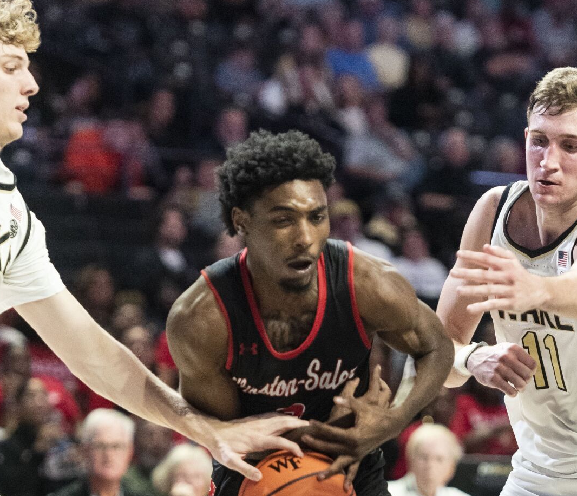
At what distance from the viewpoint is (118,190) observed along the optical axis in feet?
34.5

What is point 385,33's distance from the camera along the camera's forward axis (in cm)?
1327

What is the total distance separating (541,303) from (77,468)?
13.9ft

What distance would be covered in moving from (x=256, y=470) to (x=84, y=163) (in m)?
6.98

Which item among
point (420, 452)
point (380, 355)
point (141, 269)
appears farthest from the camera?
point (141, 269)

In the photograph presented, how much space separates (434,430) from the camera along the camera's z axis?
678cm

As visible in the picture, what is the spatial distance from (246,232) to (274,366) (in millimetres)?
469

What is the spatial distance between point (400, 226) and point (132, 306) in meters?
3.01

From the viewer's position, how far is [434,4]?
14.5m

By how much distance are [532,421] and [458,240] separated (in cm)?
624

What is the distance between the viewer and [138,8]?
12346 mm

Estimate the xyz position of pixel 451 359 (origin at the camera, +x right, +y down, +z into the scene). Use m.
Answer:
(0.58, 0.40, 4.05)

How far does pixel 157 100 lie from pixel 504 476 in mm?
5451

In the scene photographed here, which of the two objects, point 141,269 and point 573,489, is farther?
point 141,269

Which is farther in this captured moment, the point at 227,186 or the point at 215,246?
the point at 215,246

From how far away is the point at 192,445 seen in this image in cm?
723

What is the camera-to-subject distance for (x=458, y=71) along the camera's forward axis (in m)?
13.6

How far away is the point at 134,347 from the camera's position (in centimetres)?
774

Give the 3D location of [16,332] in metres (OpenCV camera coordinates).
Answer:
(-2.00, 0.62, 8.42)

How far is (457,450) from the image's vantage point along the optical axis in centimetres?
700

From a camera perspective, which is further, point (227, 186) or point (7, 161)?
point (7, 161)

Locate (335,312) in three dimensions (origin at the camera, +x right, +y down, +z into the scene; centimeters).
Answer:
(16, 22, 389)

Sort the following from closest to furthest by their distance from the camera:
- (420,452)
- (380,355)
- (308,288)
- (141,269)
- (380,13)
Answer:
(308,288)
(420,452)
(380,355)
(141,269)
(380,13)
